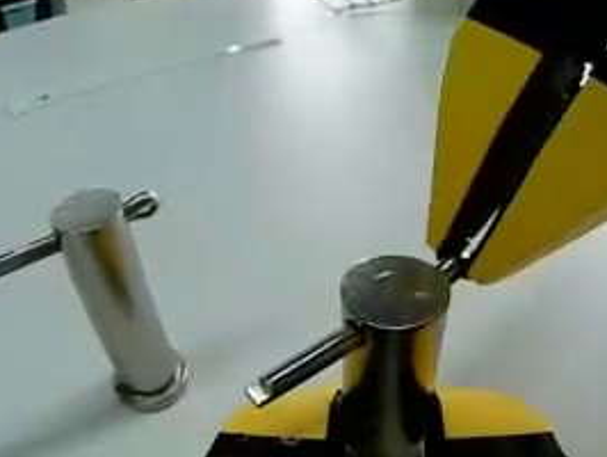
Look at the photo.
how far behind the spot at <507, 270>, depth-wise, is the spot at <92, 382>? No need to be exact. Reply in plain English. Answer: Depth difference is 6 cm.
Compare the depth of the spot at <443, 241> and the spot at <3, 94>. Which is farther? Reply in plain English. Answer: I think the spot at <3, 94>.
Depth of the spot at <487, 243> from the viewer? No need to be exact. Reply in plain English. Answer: About 9 cm from the camera.
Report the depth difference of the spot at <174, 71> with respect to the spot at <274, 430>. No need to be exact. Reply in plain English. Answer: Roughly 33 cm.
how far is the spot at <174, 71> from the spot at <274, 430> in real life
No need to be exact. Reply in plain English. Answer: The distance is about 40 cm.
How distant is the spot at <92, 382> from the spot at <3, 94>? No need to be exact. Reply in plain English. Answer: Looks like 40 cm.
